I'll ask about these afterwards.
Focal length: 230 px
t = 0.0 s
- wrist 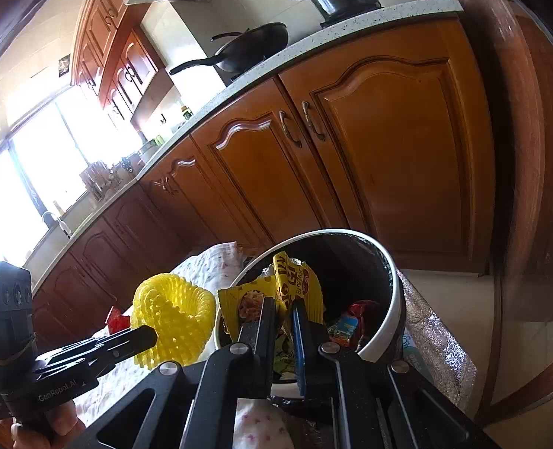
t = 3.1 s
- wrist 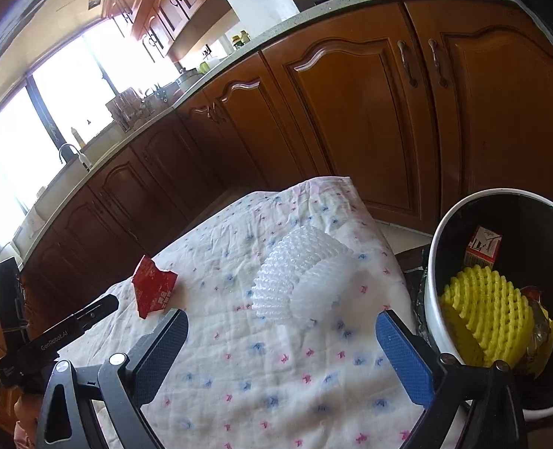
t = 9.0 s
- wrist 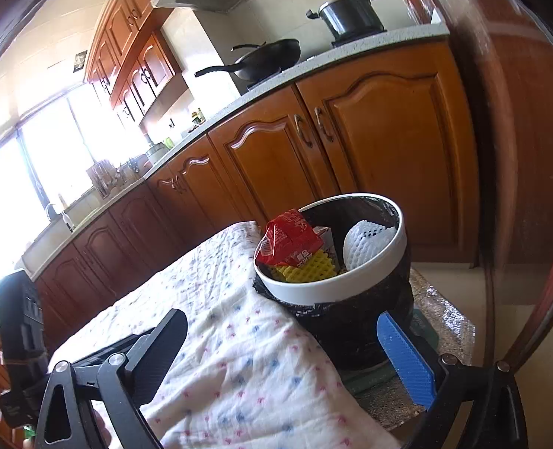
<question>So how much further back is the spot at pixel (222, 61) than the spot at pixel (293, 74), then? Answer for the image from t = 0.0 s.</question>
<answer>23.1 centimeters.</answer>
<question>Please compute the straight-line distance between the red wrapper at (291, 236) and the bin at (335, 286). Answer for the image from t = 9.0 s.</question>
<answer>8.7 centimeters.</answer>
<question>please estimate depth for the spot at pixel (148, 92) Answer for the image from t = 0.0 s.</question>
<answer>120.2 centimeters.</answer>
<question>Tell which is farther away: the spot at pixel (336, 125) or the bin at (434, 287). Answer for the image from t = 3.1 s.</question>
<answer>The spot at pixel (336, 125).</answer>
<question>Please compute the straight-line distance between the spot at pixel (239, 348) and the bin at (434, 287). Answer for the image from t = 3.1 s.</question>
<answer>16.7 centimeters.</answer>
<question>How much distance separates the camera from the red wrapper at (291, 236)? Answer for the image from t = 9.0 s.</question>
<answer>26.9 centimeters.</answer>
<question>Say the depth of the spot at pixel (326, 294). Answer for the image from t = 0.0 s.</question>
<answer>31.5 centimeters.</answer>
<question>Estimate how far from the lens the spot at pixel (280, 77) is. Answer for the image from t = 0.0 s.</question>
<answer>48.7 centimeters.</answer>
